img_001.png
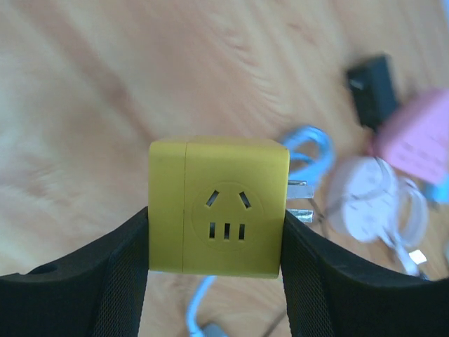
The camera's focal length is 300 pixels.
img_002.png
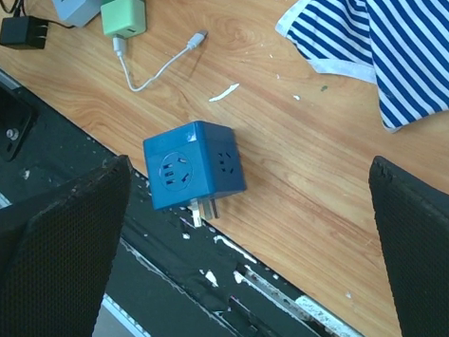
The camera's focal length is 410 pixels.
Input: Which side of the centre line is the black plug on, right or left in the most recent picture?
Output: left
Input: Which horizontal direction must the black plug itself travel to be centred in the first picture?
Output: left
